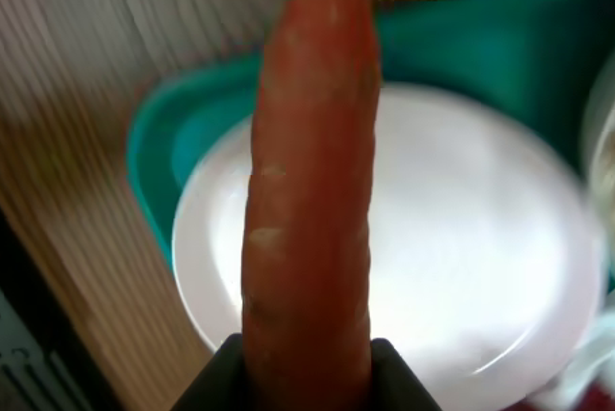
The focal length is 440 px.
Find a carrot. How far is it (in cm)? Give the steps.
Position in the image: (305, 257)
Edge pixels: (248, 198), (369, 202)
Apparent size = sqrt((369 - 248)^2 + (202 - 198)^2) = 121 px
Physical size: about 1.9 cm
Distance from the camera = focal length * physical size / apparent size = 440 * 1.9 / 121 = 6.9 cm
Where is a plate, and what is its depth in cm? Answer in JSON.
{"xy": [489, 242], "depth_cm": 19.4}
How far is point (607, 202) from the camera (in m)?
0.146
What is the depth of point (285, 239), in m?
0.067
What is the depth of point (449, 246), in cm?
19.9
